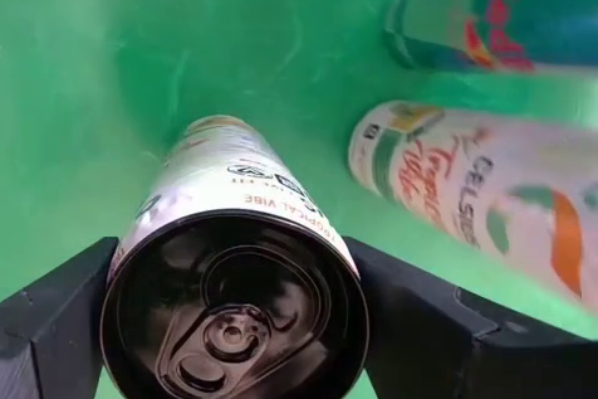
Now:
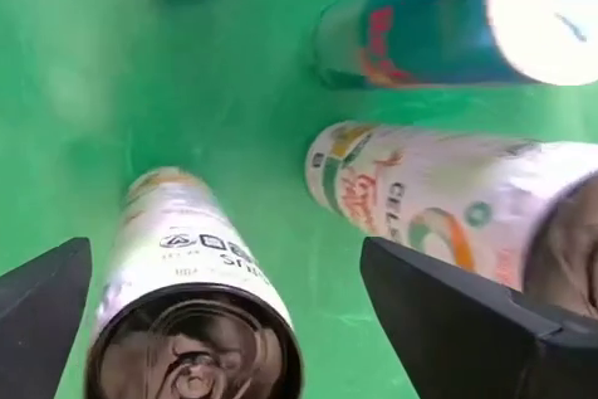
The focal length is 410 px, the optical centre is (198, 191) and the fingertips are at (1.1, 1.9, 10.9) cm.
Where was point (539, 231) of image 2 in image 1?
out of view
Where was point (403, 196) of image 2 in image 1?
[489, 173]
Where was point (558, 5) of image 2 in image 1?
out of view
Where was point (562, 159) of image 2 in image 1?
out of view
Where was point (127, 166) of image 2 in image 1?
[173, 91]
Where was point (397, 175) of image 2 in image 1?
[483, 152]
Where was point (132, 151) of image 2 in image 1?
[181, 77]
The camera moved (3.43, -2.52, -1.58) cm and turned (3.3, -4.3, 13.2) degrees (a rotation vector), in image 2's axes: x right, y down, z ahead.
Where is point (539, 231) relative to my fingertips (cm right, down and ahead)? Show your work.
Match in image 1: out of view, so can't triangulate
Depth ≈ 10.6 cm
Right of the camera = (x − centre x) × depth ÷ focal length = (539 − 198) × 10.6 ÷ 410 = 8.8 cm
Down from the camera = (y − centre y) × depth ÷ focal length = (231 − 191) × 10.6 ÷ 410 = 1.0 cm
Offset = (right, down, depth) − fingertips = (8.8, 1.0, 10.6) − (1.1, 1.9, 10.9) = (7.7, -0.9, -0.3) cm
Is that point where the fingertips would close? no
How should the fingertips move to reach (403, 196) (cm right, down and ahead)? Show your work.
Match in image 1: (489, 173)
Lens distortion: small
With the camera's turn undone = (489, 173) rotated by (-3.3, 4.3, -13.2) degrees = (526, 123)
Parallax in x = 526 − 403 = 123 px
Pixels from centre = 526 − 198 = 328 px
Depth = (focal length × move right − pixels from centre × move ahead) ÷ parallax = (410 × 3.43 − 328 × (-1.58)) ÷ 123 = (1406.3 − (-518.24)) ÷ 123 = 1924.54 ÷ 123 = 15.6 cm
Right of the camera = (x − centre x) × depth ÷ focal length = (403 − 198) × 15.6 ÷ 410 = 7.8 cm
Down from the camera = (y − centre y) × depth ÷ focal length = (196 − 191) × 15.6 ÷ 410 = 0.2 cm
Offset = (right, down, depth) − fingertips = (7.8, 0.2, 15.6) − (1.1, 1.9, 10.9) = (6.7, -1.7, 4.7) cm
Is that point where the fingertips would close? no
